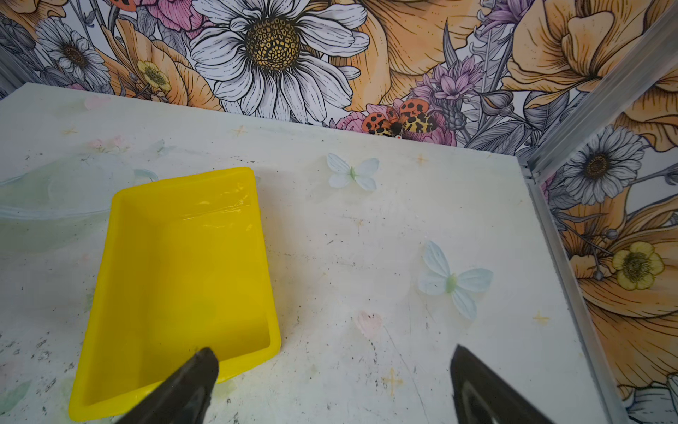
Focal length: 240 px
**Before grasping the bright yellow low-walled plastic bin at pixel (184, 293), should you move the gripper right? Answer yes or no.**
no

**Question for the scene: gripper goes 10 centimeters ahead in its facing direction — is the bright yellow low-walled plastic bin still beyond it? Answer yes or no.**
yes

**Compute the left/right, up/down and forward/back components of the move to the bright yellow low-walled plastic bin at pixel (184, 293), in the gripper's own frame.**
left 19.8 centimeters / down 13.8 centimeters / forward 18.8 centimeters

